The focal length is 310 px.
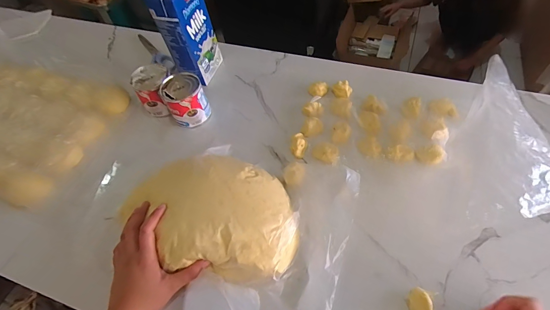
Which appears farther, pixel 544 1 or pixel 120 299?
pixel 544 1

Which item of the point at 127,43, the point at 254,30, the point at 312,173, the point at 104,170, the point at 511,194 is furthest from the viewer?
the point at 254,30

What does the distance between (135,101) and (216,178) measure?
31.1cm

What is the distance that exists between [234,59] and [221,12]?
87.1 cm

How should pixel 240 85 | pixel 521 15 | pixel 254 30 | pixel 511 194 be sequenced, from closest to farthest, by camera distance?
1. pixel 511 194
2. pixel 240 85
3. pixel 254 30
4. pixel 521 15

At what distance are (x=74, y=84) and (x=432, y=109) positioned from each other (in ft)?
2.26

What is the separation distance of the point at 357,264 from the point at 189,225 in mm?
237

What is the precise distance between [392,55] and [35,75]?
1.53 meters

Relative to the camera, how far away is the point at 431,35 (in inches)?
72.86

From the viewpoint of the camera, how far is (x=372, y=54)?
169.9 cm

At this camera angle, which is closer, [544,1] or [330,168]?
[330,168]

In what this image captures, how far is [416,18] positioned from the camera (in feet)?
6.16

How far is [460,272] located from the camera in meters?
0.42

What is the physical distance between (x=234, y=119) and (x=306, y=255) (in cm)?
29.6

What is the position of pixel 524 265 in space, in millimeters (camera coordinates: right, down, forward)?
(341, 151, 411)

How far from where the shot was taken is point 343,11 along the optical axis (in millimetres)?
1623

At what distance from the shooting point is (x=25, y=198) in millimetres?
601

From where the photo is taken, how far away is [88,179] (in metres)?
0.59

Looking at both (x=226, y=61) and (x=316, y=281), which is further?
(x=226, y=61)

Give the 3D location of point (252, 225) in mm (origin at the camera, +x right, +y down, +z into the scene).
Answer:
(-30, 97, 438)

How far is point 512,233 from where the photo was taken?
0.43 m

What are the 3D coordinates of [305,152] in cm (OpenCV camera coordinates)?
(5.6, -0.5, 54.9)

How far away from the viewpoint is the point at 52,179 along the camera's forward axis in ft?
1.91
